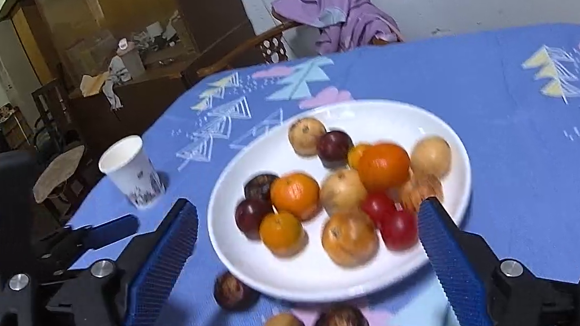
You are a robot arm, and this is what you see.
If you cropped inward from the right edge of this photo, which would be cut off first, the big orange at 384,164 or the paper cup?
the big orange

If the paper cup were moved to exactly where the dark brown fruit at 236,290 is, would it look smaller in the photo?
no

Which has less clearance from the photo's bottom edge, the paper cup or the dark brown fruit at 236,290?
the dark brown fruit

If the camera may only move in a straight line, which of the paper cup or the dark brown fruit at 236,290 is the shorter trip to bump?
the dark brown fruit

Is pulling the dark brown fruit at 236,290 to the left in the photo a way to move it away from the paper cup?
no

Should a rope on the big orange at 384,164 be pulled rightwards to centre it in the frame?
no

